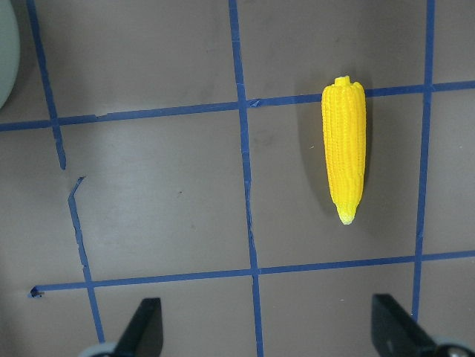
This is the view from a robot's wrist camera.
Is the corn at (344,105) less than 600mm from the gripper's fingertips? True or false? true
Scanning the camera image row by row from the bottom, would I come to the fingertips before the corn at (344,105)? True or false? true
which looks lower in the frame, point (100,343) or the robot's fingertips point (100,343)
